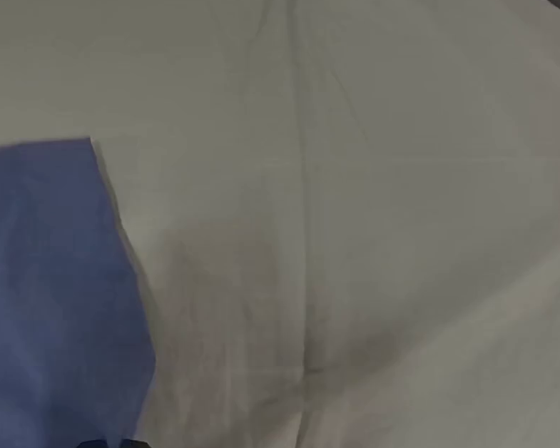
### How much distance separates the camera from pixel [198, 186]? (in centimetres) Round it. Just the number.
19

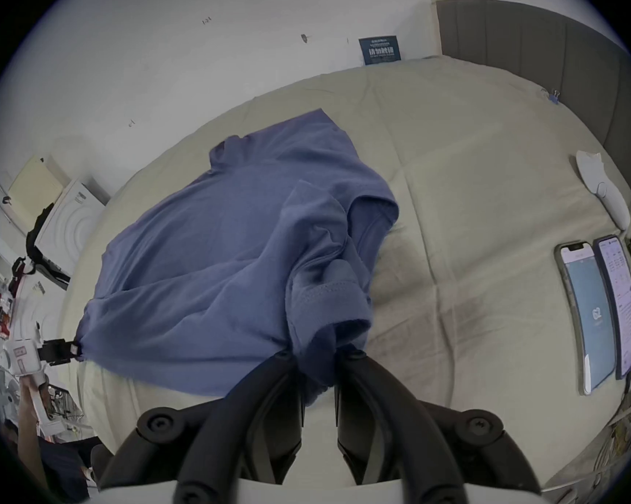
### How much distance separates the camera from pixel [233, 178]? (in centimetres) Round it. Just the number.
29

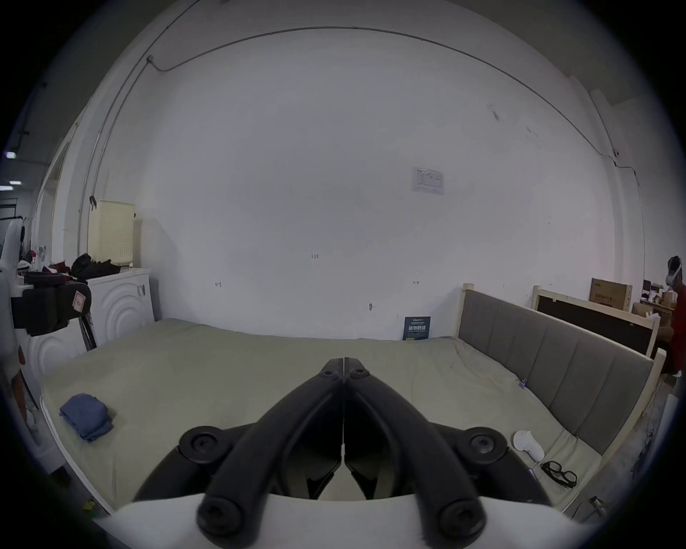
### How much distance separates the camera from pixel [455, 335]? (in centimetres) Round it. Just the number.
115

